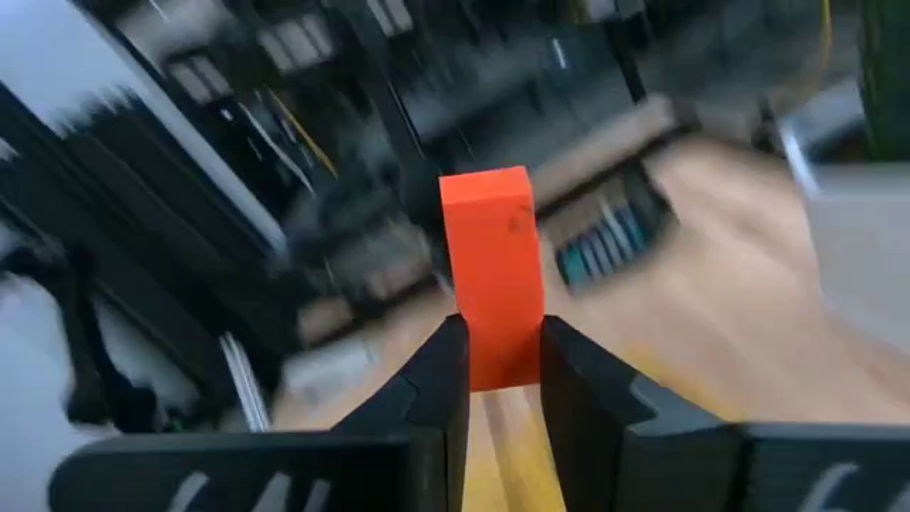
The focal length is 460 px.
Input: Along its longest axis, how long is the small red block (metres)?
Output: 0.051
Input: 0.04 m of clearance, enough for the small red block?
Output: yes
Input: Give me the depth of the small red block. (in metres)
Output: 0.103
